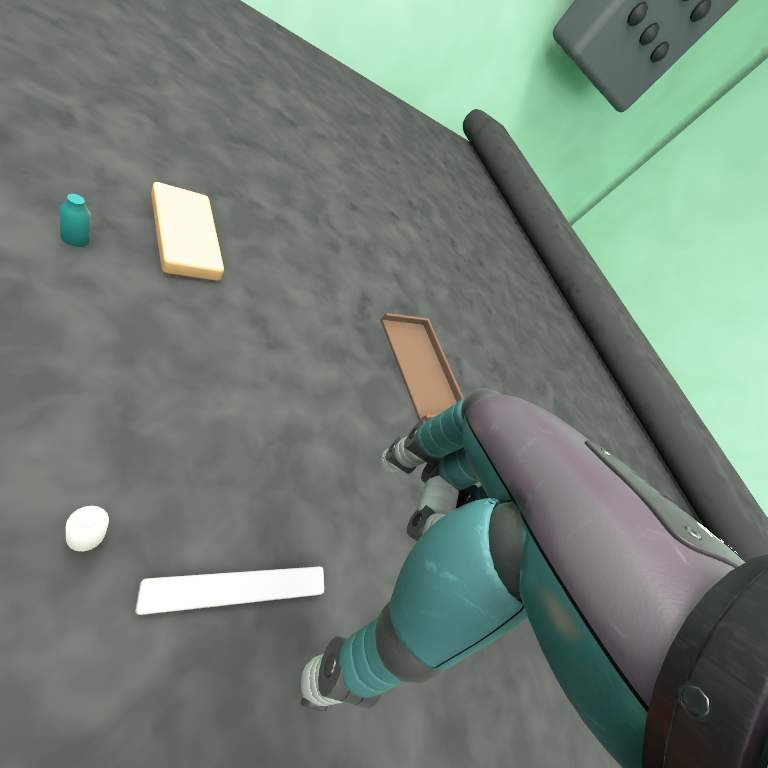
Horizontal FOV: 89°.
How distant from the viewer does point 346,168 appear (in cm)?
75.4

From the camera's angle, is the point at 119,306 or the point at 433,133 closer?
the point at 119,306

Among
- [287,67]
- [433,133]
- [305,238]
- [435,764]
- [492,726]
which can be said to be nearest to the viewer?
[435,764]

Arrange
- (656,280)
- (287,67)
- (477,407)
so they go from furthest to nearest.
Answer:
1. (656,280)
2. (287,67)
3. (477,407)

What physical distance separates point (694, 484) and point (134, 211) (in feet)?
3.739

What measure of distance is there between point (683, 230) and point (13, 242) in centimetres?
283.6

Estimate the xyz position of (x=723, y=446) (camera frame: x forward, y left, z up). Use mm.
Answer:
(2069, -1812, -334)

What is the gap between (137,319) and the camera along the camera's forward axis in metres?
0.368

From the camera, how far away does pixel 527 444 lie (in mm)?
102

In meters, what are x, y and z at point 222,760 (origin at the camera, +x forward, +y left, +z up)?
(0.254, 0.106, -0.247)

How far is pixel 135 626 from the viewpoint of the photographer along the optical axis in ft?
0.861

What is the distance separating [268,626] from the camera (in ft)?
1.004

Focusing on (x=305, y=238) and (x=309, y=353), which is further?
(x=305, y=238)

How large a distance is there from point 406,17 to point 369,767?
186.8cm

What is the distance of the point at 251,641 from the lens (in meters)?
0.295

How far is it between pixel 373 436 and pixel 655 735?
41.1cm

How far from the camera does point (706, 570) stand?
0.067m

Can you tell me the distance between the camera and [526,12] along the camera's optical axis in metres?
1.438

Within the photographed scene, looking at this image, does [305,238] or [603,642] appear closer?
[603,642]

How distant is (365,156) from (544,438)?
34.92 inches

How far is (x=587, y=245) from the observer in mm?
2588

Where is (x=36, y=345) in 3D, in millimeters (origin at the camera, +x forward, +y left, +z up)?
(310, 278, 31)

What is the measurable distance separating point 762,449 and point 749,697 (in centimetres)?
268.5
